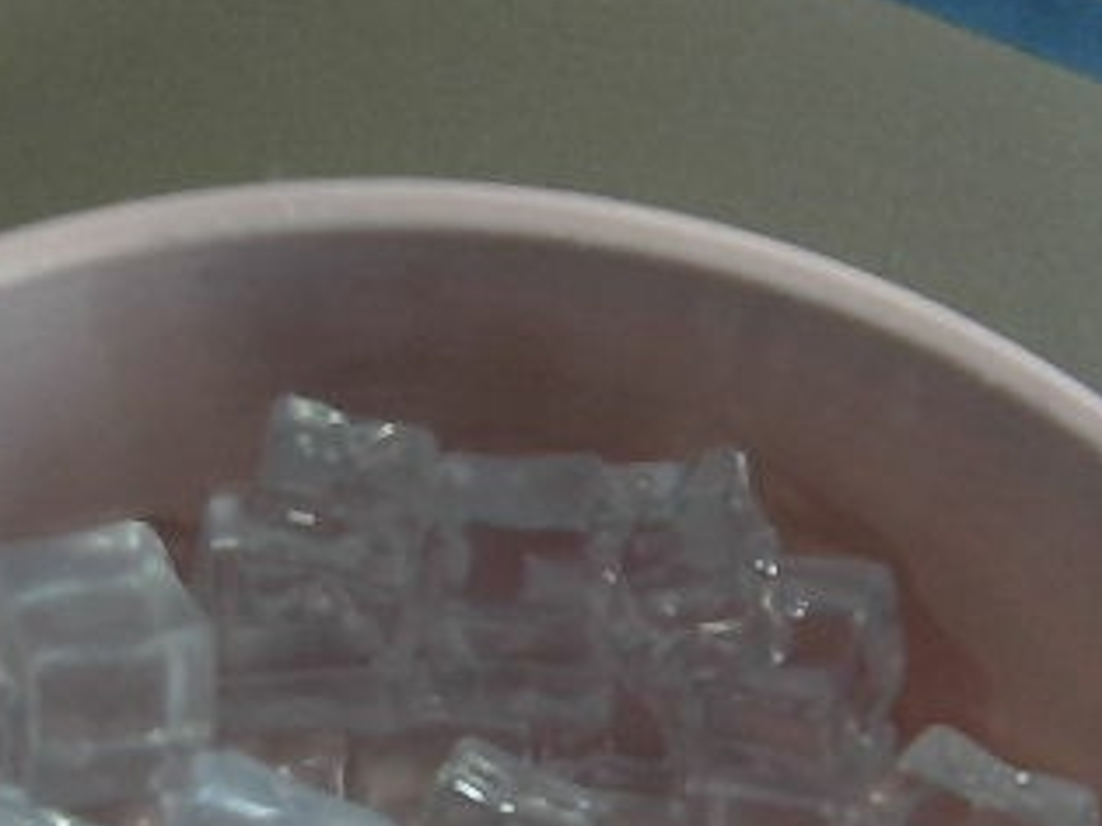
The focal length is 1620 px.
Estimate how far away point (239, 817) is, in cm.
15.8
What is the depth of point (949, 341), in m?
0.12
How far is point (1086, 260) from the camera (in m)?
0.22
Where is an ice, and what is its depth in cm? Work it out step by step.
Position in the image: (96, 642)
Endpoints: (95, 530), (103, 803)
Span in the image = √((103 - 95)² + (803 - 530)²) = 273 px
Real span ≈ 2.9 cm
Depth = focal length · real span / span in the image = 1620 · 2.9 / 273 = 17.2 cm
